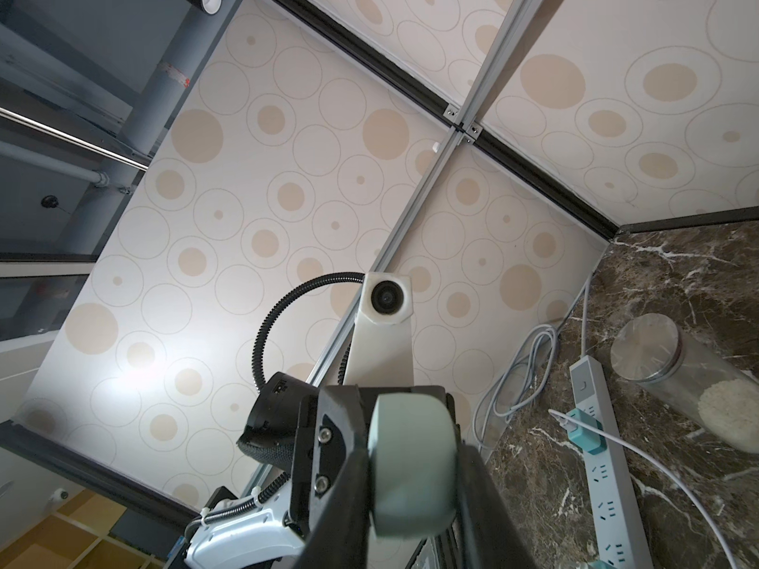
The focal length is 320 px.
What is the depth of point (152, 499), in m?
0.70
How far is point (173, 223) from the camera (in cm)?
68.3
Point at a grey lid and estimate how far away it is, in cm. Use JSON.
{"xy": [644, 346], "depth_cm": 30.9}
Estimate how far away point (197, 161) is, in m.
0.68
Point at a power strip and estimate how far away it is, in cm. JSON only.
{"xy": [622, 546], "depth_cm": 35.5}
